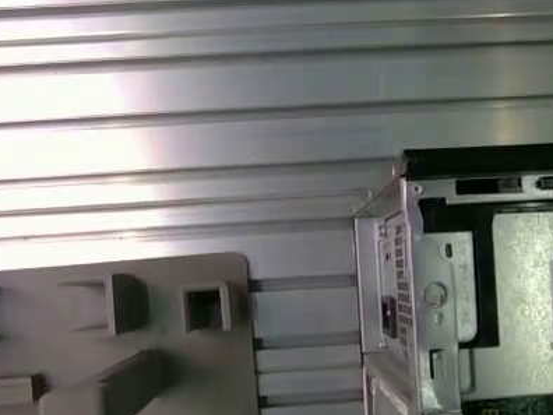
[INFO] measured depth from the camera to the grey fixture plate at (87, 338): 37 cm
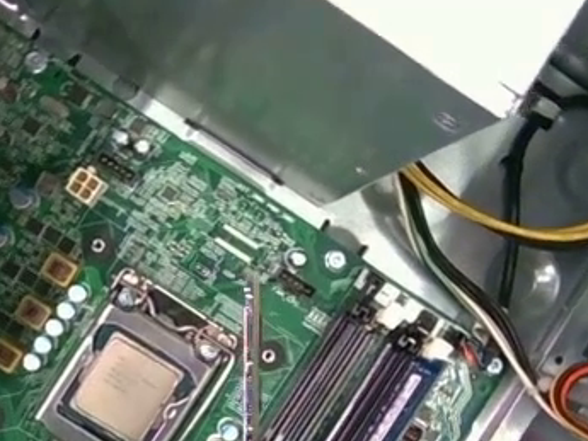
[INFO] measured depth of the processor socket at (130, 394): 23 cm
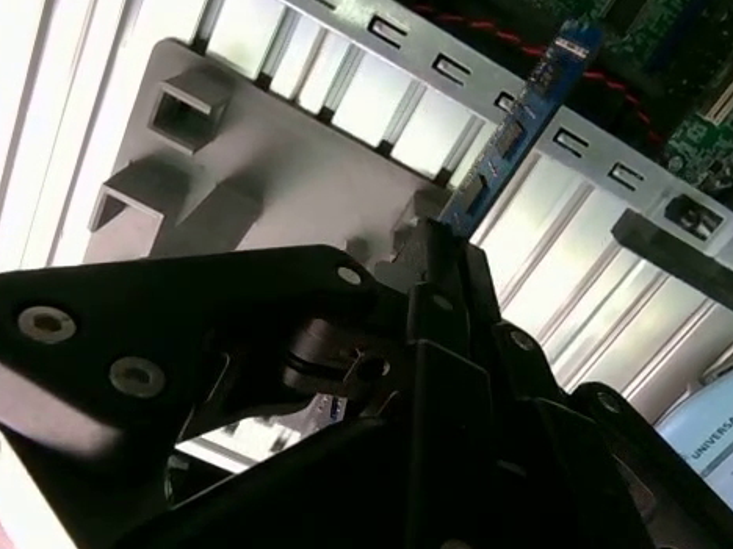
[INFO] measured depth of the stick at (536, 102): 16 cm
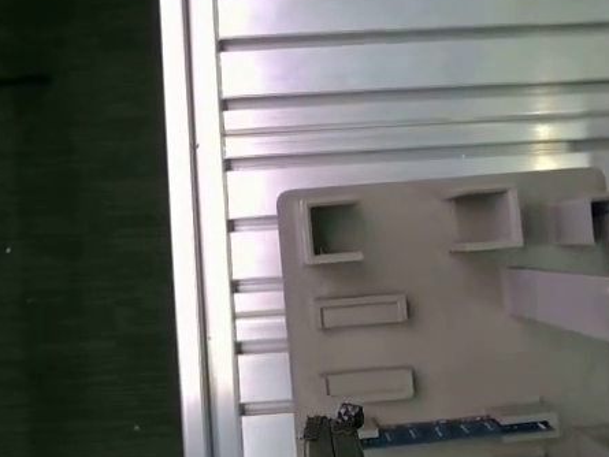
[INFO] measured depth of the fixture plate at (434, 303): 35 cm
